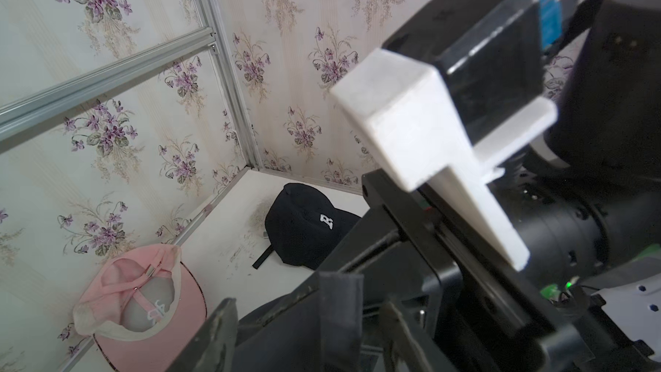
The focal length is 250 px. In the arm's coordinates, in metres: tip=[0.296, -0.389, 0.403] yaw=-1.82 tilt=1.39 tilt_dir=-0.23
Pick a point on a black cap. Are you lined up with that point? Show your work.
Black cap: at (308, 227)
Spot straight below the gripper: (314, 326)
Gap right in the picture ~ -0.038 m
Gap up in the picture ~ 0.294 m
Picture right, in the arm's axes = (cos(yaw), sin(yaw)) = (cos(-1.82), sin(-1.82)) = (-0.247, -0.969)
Picture up, in the arm's axes = (-sin(yaw), cos(yaw)) = (0.969, -0.247)
Move = gap right * picture right + gap up * picture up = -0.038 * (-0.247, -0.969) + 0.294 * (0.969, -0.247) = (0.294, -0.036) m
Target = tip + move = (0.296, -0.389) + (0.294, -0.036) = (0.590, -0.425) m
Length of the move = sqrt(0.294**2 + (-0.036)**2) = 0.296 m
Lined up (within 0.02 m)? 0.296 >= 0.02, so no
